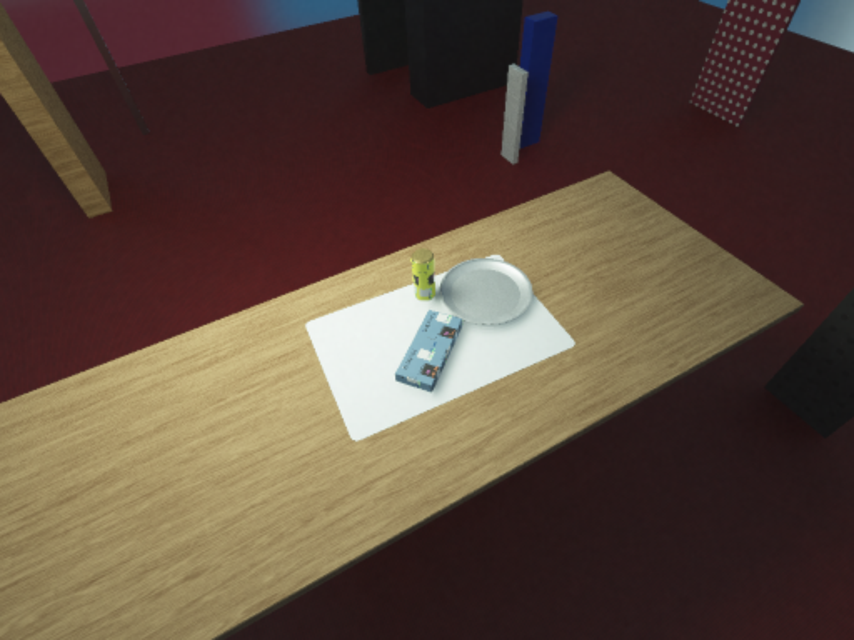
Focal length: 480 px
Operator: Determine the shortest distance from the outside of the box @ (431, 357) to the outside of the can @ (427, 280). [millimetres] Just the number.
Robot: 51
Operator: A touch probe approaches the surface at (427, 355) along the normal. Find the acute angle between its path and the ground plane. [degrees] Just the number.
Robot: 90
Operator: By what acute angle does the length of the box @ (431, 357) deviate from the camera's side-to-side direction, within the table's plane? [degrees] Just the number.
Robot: 68
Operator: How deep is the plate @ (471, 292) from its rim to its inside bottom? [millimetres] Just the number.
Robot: 13
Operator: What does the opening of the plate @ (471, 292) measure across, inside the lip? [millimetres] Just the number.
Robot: 221
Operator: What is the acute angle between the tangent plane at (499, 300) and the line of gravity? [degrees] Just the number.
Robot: 90
